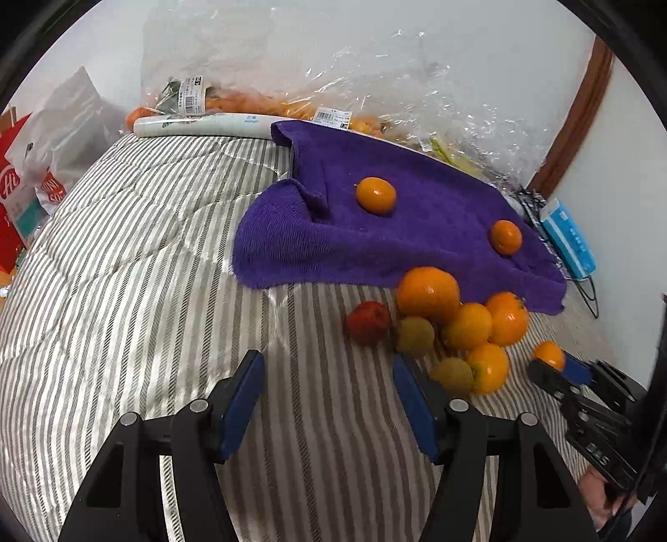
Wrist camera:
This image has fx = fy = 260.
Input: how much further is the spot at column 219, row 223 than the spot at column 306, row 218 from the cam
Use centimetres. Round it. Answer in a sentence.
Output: Subtracting the depth of the spot at column 306, row 218 from that of the spot at column 219, row 223 gives 3 cm.
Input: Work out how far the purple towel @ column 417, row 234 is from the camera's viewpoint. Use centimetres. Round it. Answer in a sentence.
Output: The range from the camera to the purple towel @ column 417, row 234 is 22 cm.
